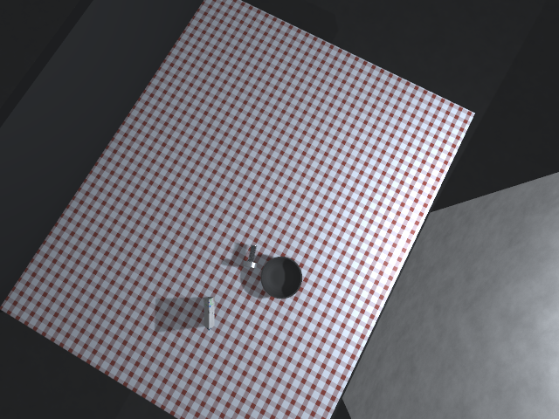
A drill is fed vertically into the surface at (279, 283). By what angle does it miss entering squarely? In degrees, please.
2 deg
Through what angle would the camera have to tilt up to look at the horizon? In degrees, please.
81 deg
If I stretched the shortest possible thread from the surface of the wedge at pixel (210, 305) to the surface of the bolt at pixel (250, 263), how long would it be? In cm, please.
9.3 cm
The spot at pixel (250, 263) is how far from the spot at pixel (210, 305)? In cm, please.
11.9 cm
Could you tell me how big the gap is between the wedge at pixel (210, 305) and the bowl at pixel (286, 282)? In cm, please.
10.9 cm
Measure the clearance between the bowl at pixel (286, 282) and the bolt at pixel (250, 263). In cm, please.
1.5 cm
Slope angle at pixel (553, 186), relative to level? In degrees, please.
90 deg
